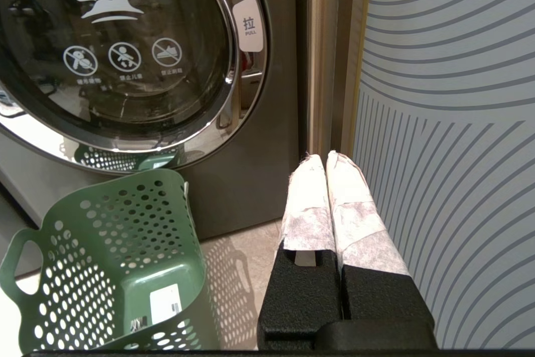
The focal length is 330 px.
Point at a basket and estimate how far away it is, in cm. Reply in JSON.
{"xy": [121, 297], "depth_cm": 82.1}
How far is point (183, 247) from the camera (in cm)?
88.1
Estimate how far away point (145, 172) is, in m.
0.73
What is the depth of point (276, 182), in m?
0.91
